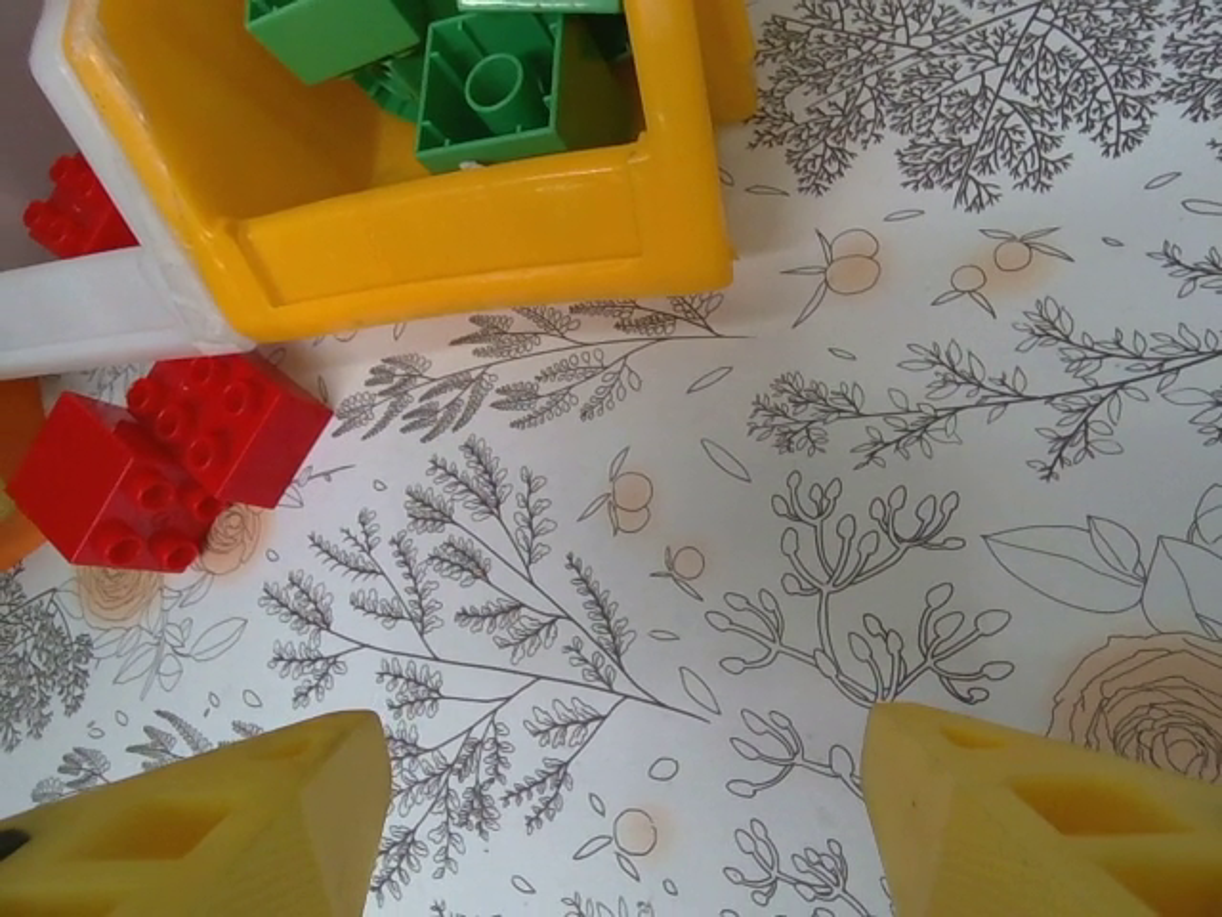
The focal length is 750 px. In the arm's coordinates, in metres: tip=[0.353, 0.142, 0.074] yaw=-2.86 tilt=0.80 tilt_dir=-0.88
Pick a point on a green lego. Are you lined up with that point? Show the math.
Green lego: pixel (520, 86)
Spot straight below the gripper: (739, 714)
Gap right in the image ≈ -0.023 m
Gap up in the image ≈ 0.118 m
Image right, in the arm's axes = (cos(yaw), sin(yaw)) = (cos(-2.86), sin(-2.86)) = (-0.961, -0.278)
Image up, in the arm's axes = (-sin(yaw), cos(yaw)) = (0.278, -0.961)
Move = gap right * image right + gap up * image up = -0.023 * (-0.961, -0.278) + 0.118 * (0.278, -0.961) = (0.055, -0.107) m
New position = tip + move = (0.353, 0.142) + (0.055, -0.107) = (0.408, 0.035) m
Length of the move = sqrt(0.055^2 + (-0.107)^2) = 0.120 m
Lined up (within 0.02 m)? 0.120 >= 0.02, so no
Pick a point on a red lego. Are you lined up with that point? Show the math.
Red lego: pixel (239, 425)
Spot straight below the gripper: (739, 714)
Gap right in the image ≈ -0.117 m
Gap up in the image ≈ 0.069 m
Image right, in the arm's axes = (cos(yaw), sin(yaw)) = (cos(-2.86), sin(-2.86)) = (-0.961, -0.278)
Image up, in the arm's axes = (-sin(yaw), cos(yaw)) = (0.278, -0.961)
Move = gap right * image right + gap up * image up = -0.117 * (-0.961, -0.278) + 0.069 * (0.278, -0.961) = (0.132, -0.034) m
New position = tip + move = (0.353, 0.142) + (0.132, -0.034) = (0.485, 0.108) m
Length of the move = sqrt(0.132^2 + (-0.034)^2) = 0.136 m
Lined up (within 0.02 m)? 0.136 >= 0.02, so no
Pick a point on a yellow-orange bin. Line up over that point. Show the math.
Yellow-orange bin: pixel (312, 220)
Spot straight below the gripper: (739, 714)
Gap right in the image ≈ -0.072 m
Gap up in the image ≈ 0.100 m
Image right, in the arm's axes = (cos(yaw), sin(yaw)) = (cos(-2.86), sin(-2.86)) = (-0.961, -0.278)
Image up, in the arm's axes = (-sin(yaw), cos(yaw)) = (0.278, -0.961)
Move = gap right * image right + gap up * image up = -0.072 * (-0.961, -0.278) + 0.100 * (0.278, -0.961) = (0.097, -0.076) m
New position = tip + move = (0.353, 0.142) + (0.097, -0.076) = (0.450, 0.066) m
Length of the move = sqrt(0.097^2 + (-0.076)^2) = 0.123 m
Lined up before moving (within 0.02 m)? 0.123 >= 0.02, so no
